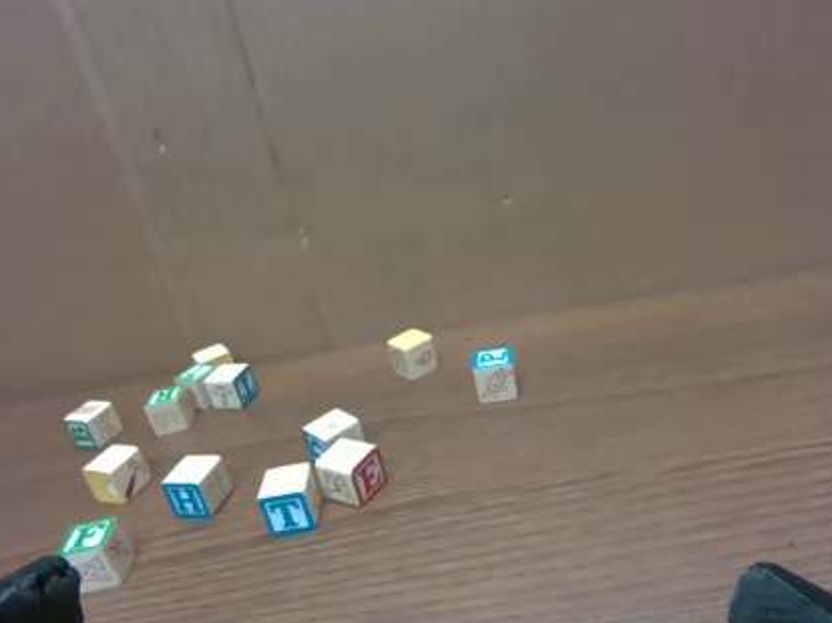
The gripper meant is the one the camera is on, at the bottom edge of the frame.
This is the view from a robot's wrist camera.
<question>how much left or right till im lined up with the blue-faced cube located at [290, 505]
No need to be exact.</question>
<answer>Probably 8 cm to the left.</answer>
<question>Would the hand remain short of the blue-faced cube located at [290, 505] following a 10 cm forward move along its axis? Answer yes or no.</question>
<answer>yes</answer>
